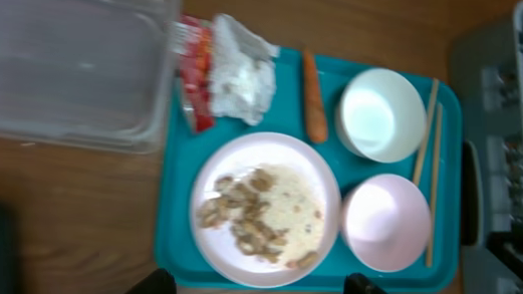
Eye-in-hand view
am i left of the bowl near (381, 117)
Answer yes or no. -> yes
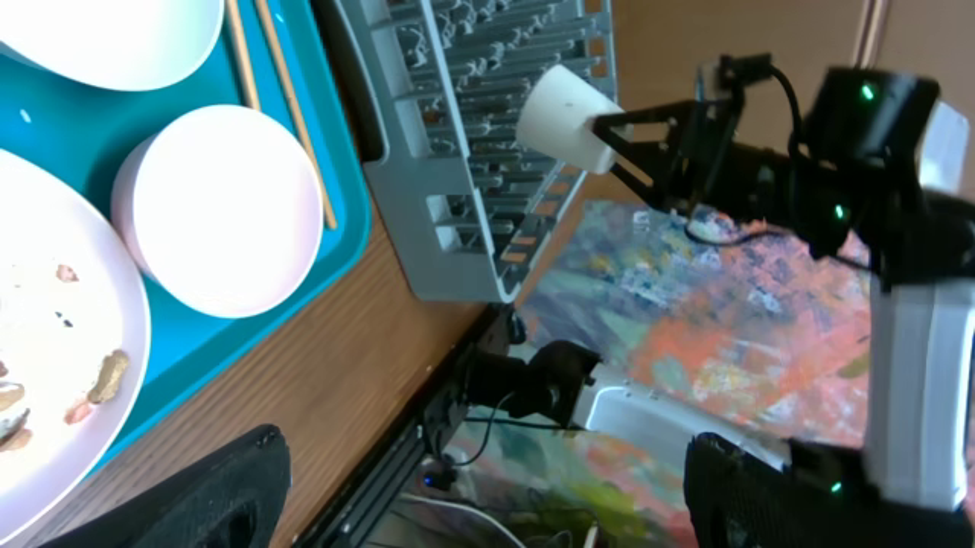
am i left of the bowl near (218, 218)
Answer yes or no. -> no
